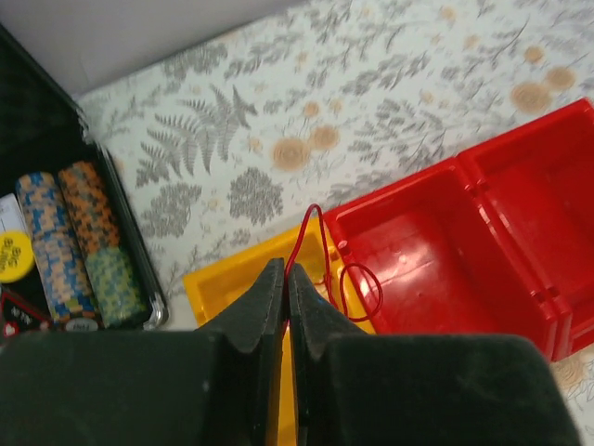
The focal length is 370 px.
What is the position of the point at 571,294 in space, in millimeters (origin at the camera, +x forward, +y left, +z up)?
(326, -256, -61)

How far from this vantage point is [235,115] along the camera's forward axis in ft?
1.338

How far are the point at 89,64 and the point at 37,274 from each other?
235 millimetres

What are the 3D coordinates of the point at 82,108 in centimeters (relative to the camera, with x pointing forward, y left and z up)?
(43.0, 24.8, 14.1)

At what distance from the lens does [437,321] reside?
13.04 inches

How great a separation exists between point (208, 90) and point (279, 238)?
0.753 ft

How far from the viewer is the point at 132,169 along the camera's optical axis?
1.317 feet

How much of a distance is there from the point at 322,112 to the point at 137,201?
0.222 metres

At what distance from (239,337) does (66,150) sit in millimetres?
383

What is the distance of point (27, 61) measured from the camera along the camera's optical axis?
0.306 meters

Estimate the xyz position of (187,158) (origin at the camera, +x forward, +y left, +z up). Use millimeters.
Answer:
(399, 113, 74)

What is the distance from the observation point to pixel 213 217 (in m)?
0.378

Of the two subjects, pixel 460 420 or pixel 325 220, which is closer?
pixel 460 420

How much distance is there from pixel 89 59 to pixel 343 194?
1.039 ft

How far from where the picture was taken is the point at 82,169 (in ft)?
1.175

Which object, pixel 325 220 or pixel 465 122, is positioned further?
pixel 465 122

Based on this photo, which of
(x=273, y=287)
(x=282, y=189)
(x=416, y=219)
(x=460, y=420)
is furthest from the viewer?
(x=282, y=189)

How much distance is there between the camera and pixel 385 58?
0.410 m

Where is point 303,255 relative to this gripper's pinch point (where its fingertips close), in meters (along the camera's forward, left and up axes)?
(0.189, -0.015, -0.009)

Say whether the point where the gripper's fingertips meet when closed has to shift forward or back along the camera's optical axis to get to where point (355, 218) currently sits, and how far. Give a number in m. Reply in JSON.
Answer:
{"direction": "forward", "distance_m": 0.159}

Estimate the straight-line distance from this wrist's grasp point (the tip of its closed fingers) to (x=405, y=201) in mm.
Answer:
204

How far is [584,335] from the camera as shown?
0.297 m

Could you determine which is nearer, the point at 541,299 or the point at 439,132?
the point at 541,299

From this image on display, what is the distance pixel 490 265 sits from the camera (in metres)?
0.293

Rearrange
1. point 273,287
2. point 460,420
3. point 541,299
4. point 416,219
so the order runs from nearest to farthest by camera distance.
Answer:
point 460,420
point 273,287
point 541,299
point 416,219

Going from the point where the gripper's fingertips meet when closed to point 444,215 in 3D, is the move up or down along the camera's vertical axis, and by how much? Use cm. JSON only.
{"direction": "up", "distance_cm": 2.8}

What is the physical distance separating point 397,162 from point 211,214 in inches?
7.91
